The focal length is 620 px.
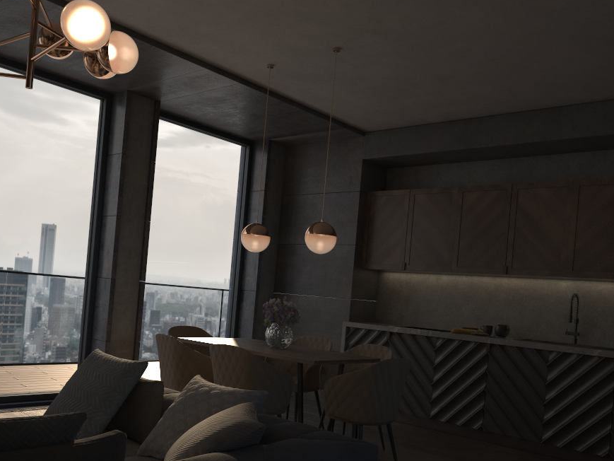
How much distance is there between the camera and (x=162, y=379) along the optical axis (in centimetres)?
447

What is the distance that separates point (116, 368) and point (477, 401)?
361 cm

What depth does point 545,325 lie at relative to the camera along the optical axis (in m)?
5.88

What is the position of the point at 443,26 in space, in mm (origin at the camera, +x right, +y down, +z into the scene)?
(911, -1350, 4307)

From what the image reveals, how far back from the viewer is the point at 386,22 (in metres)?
4.32

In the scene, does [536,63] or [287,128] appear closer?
[536,63]

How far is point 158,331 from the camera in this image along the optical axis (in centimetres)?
669

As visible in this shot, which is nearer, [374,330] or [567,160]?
[567,160]

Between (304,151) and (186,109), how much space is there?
1584 millimetres

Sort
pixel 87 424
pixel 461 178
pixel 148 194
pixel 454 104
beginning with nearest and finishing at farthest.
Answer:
pixel 87 424 → pixel 454 104 → pixel 148 194 → pixel 461 178

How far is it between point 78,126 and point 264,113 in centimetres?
179

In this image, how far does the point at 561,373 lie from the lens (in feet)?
16.9

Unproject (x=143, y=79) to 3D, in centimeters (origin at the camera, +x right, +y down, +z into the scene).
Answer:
(-147, -134, 581)

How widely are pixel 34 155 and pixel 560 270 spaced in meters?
4.83

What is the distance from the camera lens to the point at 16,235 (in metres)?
5.61

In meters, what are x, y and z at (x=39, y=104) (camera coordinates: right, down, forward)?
(-2.41, -1.12, 5.81)

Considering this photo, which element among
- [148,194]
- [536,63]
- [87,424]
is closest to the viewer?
[87,424]

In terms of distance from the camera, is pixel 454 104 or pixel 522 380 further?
pixel 454 104

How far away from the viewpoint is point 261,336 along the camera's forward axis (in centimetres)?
748

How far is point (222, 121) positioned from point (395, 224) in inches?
85.8

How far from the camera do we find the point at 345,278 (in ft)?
22.8

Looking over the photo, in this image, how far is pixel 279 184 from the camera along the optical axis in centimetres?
774

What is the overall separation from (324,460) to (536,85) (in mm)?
3947
